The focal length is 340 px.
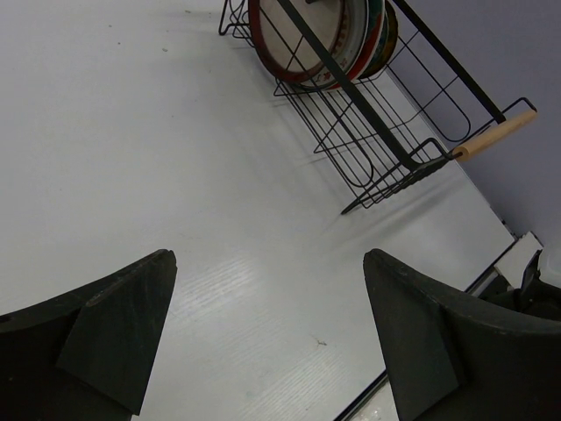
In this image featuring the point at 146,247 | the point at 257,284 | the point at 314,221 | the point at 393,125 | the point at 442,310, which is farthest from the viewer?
the point at 393,125

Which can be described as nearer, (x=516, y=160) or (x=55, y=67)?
(x=55, y=67)

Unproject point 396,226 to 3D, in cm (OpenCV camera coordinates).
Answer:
(18.4, 1.8, 55.3)

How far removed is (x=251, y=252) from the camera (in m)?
0.415

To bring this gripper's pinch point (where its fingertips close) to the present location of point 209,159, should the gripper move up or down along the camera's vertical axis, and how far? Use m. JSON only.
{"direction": "up", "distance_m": 0.090}

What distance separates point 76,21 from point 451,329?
0.571 meters

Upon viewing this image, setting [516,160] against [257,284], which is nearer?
[257,284]

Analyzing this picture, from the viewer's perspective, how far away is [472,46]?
0.706m

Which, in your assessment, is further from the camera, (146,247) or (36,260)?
(146,247)

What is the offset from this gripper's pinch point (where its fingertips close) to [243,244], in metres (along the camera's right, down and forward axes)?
(-0.042, 0.018, 0.266)

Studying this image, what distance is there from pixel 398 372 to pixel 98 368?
0.088m

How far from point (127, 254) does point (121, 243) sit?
0.014 m

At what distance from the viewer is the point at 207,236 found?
0.399 metres

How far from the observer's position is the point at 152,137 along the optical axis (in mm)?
426

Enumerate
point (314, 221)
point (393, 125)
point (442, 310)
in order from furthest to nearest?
point (393, 125) > point (314, 221) > point (442, 310)

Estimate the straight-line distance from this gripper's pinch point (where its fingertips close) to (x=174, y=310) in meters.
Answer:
0.237

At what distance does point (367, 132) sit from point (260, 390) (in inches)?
18.74

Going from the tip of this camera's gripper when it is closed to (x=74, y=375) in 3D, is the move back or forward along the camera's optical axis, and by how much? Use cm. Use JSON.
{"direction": "back", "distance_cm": 7.1}

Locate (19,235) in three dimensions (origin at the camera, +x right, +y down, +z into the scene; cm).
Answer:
(-24.5, 1.9, 31.6)

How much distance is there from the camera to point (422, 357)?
0.090m

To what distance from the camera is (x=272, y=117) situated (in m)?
0.538

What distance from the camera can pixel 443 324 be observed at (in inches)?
3.07

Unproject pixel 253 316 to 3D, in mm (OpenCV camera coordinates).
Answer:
(-32, 112, 381)

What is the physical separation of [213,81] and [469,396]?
52.9cm

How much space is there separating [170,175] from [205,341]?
19.6 centimetres

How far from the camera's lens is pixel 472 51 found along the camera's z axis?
2.331 ft

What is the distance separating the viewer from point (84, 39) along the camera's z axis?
1.471ft
